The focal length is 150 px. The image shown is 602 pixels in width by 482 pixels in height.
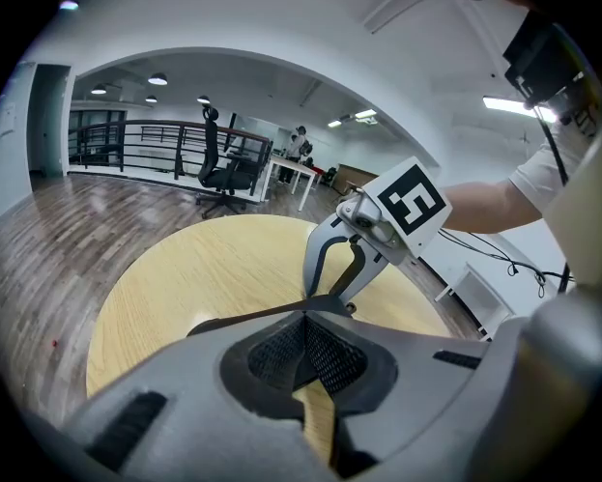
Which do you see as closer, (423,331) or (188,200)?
(423,331)

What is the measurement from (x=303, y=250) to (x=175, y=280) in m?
0.223

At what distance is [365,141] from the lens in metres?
4.934

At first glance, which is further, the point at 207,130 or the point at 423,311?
the point at 207,130

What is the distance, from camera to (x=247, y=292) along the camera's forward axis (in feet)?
0.572

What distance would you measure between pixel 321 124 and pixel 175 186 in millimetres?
5966

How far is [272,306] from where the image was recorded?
0.169 m

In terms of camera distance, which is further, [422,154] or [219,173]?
[422,154]

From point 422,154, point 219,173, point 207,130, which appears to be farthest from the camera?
point 422,154

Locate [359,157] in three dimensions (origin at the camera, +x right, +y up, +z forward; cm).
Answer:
(238.0, 337.8, 519.8)

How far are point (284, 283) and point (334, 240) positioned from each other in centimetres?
9.6

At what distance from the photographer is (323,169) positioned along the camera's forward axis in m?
6.133

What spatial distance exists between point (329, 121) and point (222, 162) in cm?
545.6

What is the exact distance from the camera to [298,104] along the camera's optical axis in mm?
4609

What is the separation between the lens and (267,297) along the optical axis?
0.178 m

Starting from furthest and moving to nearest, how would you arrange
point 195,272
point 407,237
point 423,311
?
point 423,311, point 195,272, point 407,237

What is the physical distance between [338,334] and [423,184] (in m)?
0.161

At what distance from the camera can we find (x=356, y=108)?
3.696 m

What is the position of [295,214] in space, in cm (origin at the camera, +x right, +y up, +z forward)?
(-10.0, 44.8, 247.0)

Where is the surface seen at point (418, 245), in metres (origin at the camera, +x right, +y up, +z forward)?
(0.126, -0.005, 0.131)

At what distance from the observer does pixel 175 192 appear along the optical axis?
1.662 meters

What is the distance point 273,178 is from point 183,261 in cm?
486.1

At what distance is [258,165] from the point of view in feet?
6.673
